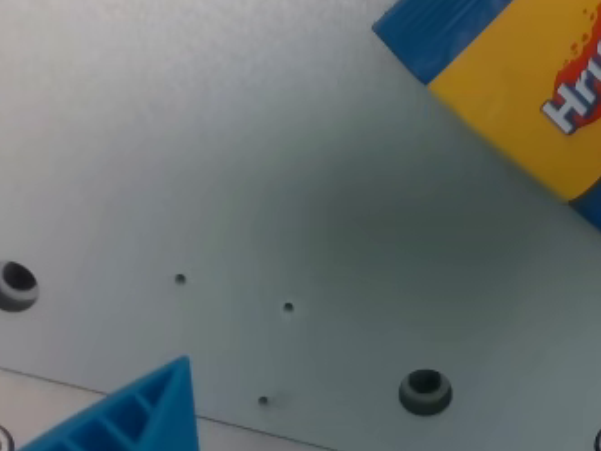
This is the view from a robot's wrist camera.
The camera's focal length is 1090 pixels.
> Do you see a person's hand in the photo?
No
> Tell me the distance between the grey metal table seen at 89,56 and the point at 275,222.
Around 7.3 centimetres
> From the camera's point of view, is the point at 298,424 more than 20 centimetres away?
Yes
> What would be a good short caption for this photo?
Yellow and blue package on grey surface
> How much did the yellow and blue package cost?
Can't tell from the photo
